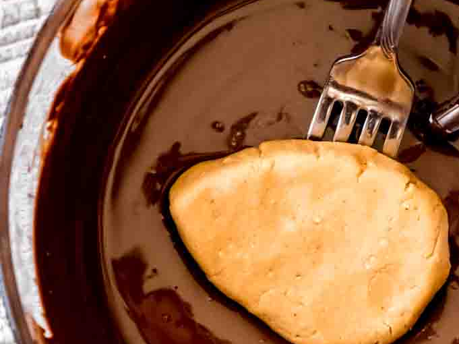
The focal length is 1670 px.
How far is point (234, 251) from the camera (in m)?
0.449
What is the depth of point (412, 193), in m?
0.449
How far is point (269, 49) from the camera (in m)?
0.455
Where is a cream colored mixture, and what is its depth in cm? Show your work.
Pixel: (317, 241)
Edges: (168, 195), (445, 280)
Span in pixels = sqrt((445 - 168)^2 + (280 - 195)^2) = 290 px
Actual span ≈ 7.8 cm
Depth = focal length * actual span / span in pixels = 1670 * 7.8 / 290 = 44.9 cm
